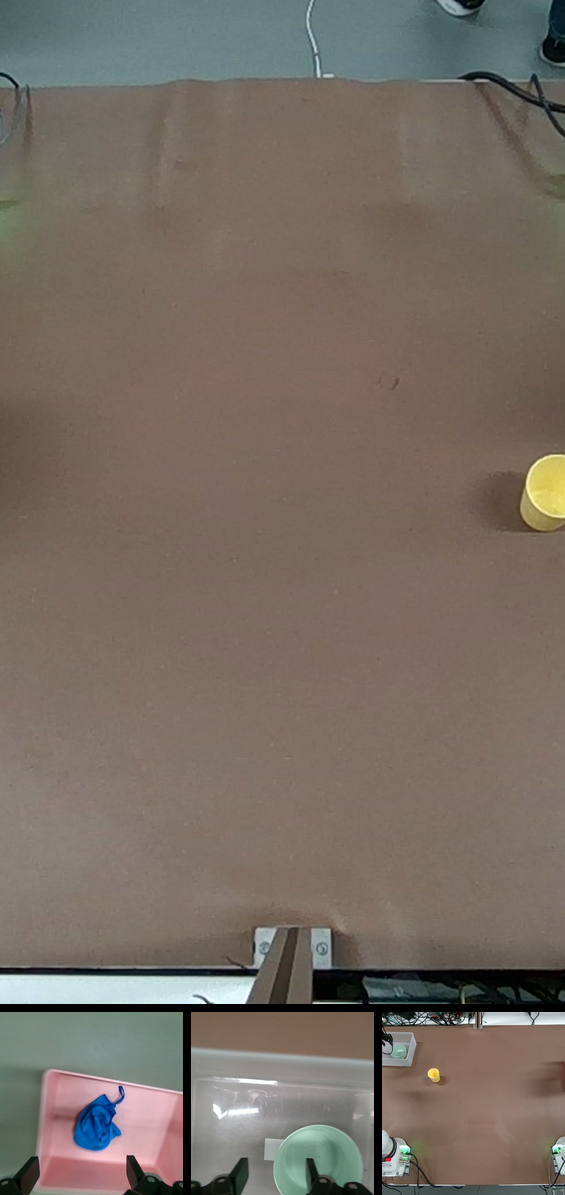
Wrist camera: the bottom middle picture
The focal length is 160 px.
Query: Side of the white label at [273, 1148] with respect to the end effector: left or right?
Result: Left.
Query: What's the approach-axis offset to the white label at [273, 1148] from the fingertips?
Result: 3.6 inches.
